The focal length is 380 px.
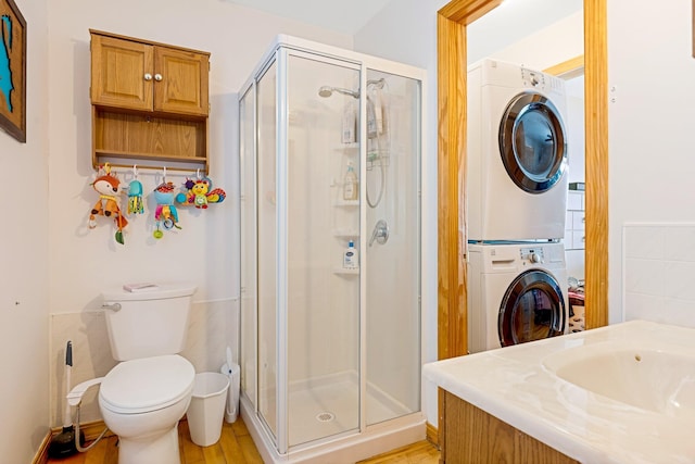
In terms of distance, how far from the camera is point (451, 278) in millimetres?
1916

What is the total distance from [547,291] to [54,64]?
3.12 meters

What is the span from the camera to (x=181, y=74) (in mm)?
2105

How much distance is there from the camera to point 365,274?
1.96 meters

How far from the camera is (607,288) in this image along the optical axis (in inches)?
50.0

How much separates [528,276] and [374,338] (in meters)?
1.01

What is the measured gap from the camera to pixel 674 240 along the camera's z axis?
3.67 ft

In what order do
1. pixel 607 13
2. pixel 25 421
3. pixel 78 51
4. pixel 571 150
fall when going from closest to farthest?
pixel 607 13 < pixel 25 421 < pixel 78 51 < pixel 571 150

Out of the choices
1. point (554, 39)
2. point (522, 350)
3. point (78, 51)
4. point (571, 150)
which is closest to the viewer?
point (522, 350)

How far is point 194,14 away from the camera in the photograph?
92.3 inches

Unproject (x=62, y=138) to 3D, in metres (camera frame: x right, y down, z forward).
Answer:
(-1.54, -0.51, 2.04)

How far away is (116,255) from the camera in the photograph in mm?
2158

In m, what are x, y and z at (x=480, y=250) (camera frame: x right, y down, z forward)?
(0.76, 0.11, 2.14)

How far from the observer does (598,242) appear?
50.9 inches

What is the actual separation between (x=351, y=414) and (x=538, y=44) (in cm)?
270

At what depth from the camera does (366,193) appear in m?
1.97

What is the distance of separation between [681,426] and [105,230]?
2.46 metres

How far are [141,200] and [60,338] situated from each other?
86 centimetres

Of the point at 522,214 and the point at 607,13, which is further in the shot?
the point at 522,214

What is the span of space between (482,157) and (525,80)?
21.8 inches

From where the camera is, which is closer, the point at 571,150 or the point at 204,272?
the point at 204,272

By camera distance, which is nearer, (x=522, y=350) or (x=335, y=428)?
(x=522, y=350)

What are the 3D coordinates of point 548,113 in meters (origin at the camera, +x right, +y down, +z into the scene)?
(1.26, -0.74, 2.35)
